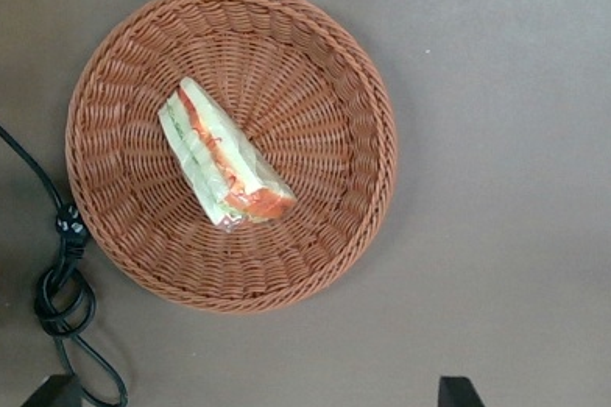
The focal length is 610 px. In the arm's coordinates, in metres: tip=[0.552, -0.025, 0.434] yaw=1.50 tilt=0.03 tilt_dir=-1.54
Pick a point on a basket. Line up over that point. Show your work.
Basket: pixel (268, 55)
Spot straight below the gripper: (306, 173)
Gap right in the picture ≈ -0.033 m
Gap up in the picture ≈ 0.110 m
Picture right, in the arm's axes = (cos(yaw), sin(yaw)) = (cos(1.50), sin(1.50)) = (0.071, 0.997)
Picture up, in the arm's axes = (-sin(yaw), cos(yaw)) = (-0.997, 0.071)
Move = gap right * picture right + gap up * picture up = -0.033 * (0.071, 0.997) + 0.110 * (-0.997, 0.071) = (-0.112, -0.025) m
Target = tip + move = (0.552, -0.025) + (-0.112, -0.025) = (0.440, -0.050) m
Length of the move = sqrt((-0.112)^2 + (-0.025)^2) = 0.115 m
Lined up to begin with (within 0.02 m)? 0.115 >= 0.02, so no
